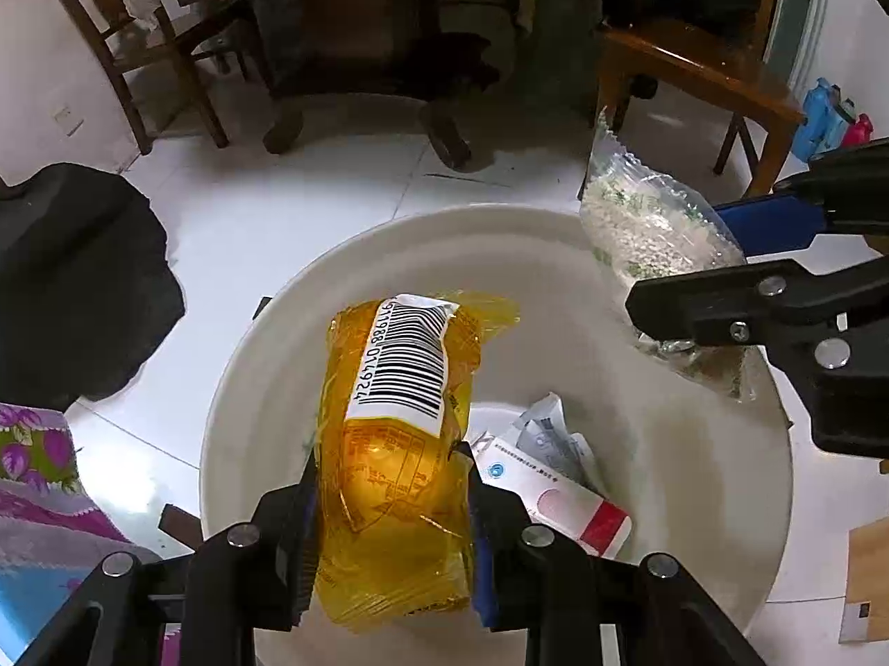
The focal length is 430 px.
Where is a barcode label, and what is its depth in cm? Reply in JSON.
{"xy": [401, 371], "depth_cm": 10.3}
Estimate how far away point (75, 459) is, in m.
0.38
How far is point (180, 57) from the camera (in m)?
0.89
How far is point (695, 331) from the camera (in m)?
0.09
